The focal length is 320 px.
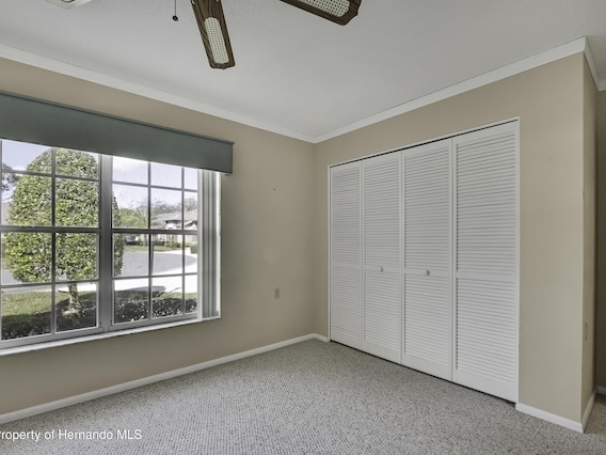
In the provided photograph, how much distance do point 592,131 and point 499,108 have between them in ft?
2.29

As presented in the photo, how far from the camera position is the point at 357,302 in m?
3.70

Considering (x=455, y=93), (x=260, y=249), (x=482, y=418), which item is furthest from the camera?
(x=260, y=249)

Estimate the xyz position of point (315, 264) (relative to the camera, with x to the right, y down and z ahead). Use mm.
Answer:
(153, 478, 4211)

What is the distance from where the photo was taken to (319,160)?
165 inches

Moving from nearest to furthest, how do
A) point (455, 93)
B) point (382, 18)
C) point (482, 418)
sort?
1. point (382, 18)
2. point (482, 418)
3. point (455, 93)

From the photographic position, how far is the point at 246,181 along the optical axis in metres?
3.51

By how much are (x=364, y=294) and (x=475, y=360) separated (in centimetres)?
123

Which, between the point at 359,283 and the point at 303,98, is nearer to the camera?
the point at 303,98

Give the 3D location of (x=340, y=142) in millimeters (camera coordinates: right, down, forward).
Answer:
(450, -1023, 3916)

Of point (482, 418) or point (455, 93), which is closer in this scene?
point (482, 418)

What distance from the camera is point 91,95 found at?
2.53 metres

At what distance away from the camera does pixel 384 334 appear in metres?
3.42

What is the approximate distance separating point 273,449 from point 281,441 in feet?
0.28

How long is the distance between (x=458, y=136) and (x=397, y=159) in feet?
2.02

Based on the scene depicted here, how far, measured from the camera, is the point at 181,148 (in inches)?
116

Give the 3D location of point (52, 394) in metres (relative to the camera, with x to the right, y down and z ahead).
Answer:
(-1.86, 1.24, 2.34)

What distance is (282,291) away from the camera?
3.84 metres

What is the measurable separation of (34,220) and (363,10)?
8.80ft

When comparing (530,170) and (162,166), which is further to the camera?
(162,166)

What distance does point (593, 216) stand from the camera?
8.48 ft

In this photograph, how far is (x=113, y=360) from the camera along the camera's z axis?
2614 mm

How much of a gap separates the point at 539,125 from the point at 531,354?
5.45 feet
